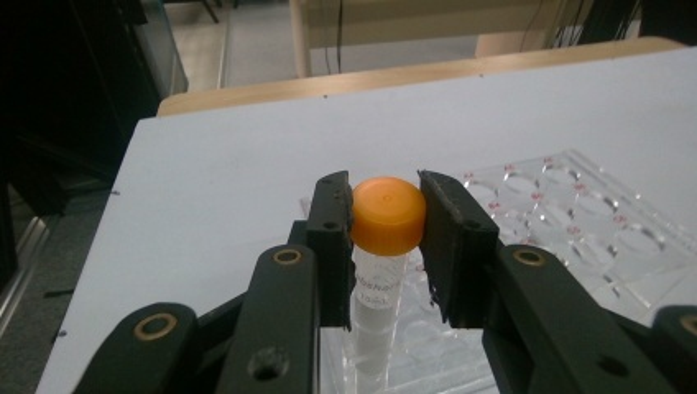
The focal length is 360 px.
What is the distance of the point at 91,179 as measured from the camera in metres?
1.293

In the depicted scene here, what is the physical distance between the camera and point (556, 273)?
2.63 inches

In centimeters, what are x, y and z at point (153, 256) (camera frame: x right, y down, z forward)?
(-13.0, 4.0, 23.8)

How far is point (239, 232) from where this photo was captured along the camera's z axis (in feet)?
0.831

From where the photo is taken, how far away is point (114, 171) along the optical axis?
4.146 ft

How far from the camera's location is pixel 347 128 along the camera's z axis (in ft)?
1.167

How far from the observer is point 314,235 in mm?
78

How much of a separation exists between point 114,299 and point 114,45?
120.2cm

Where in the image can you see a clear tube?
(387, 215)

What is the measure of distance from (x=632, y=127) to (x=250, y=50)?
8.350 ft

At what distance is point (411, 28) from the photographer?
152.4 cm

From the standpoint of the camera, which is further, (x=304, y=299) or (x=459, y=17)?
(x=459, y=17)

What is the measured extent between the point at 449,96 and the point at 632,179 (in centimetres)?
19.4

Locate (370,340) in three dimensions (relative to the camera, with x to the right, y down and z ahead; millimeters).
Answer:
(7, 45, 111)

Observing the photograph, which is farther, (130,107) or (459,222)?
(130,107)

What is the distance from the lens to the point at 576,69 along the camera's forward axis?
0.456 m

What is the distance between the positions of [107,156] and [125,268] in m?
1.241

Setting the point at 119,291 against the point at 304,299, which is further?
the point at 119,291
